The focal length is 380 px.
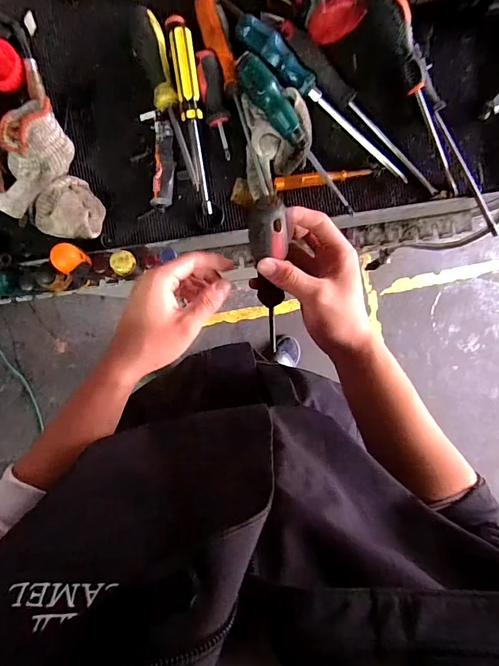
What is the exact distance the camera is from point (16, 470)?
1.101 ft

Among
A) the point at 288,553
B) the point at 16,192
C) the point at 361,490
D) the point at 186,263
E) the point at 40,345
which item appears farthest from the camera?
the point at 40,345

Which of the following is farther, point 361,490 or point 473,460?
point 473,460

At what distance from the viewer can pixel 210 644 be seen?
137mm

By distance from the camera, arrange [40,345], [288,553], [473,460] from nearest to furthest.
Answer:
[288,553] < [40,345] < [473,460]

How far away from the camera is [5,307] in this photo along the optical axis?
4.491 ft

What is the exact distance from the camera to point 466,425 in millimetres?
1514

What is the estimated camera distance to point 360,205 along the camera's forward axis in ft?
1.52

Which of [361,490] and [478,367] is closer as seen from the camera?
[361,490]

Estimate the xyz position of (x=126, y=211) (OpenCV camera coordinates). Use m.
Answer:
(-0.147, -0.142, 0.452)

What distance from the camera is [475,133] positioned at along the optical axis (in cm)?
47.5

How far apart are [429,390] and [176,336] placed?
1.40 m

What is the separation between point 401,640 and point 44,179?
18.52 inches

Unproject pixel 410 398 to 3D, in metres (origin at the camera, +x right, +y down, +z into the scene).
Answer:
(0.152, 0.063, 0.372)

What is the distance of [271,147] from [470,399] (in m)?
1.44

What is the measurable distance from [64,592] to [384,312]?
1.46 meters

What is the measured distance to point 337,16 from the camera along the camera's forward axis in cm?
41.6

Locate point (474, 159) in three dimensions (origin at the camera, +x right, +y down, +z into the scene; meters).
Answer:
(0.263, -0.202, 0.477)

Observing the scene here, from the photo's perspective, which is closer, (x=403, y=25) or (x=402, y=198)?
(x=403, y=25)

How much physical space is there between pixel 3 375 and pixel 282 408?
1.48m

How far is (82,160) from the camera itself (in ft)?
1.46

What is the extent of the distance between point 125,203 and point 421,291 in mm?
1328

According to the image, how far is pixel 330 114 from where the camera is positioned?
446 millimetres
